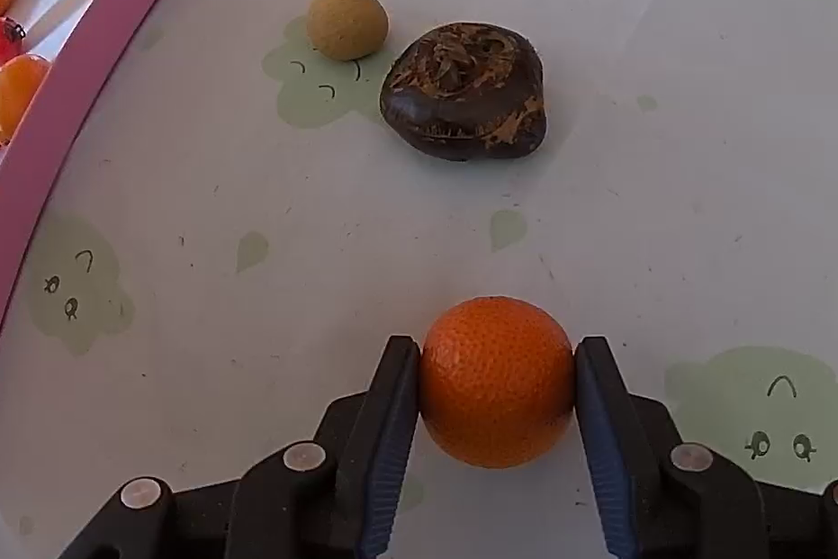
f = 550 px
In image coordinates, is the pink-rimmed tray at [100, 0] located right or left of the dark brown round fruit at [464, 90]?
Left.

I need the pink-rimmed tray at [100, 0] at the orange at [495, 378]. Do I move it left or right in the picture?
Right.

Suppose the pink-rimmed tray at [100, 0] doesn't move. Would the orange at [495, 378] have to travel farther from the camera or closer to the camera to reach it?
Farther.

